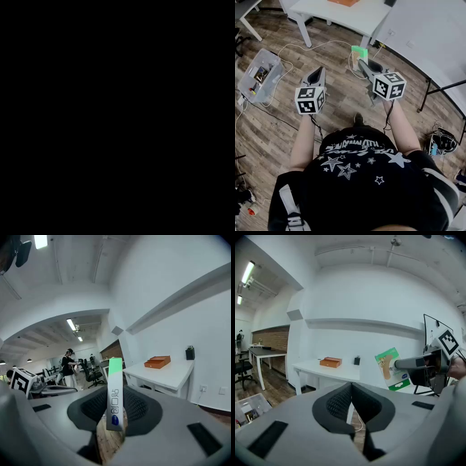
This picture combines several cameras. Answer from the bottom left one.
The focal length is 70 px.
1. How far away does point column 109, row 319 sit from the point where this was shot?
around 1.8 m
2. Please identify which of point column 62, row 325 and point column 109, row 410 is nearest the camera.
point column 109, row 410
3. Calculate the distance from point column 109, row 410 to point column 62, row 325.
around 5.3 m
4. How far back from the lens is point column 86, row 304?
around 1.4 m
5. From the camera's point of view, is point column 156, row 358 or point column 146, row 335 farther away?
point column 146, row 335
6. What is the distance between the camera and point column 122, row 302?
around 1.3 m
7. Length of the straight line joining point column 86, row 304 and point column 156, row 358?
around 1.9 m
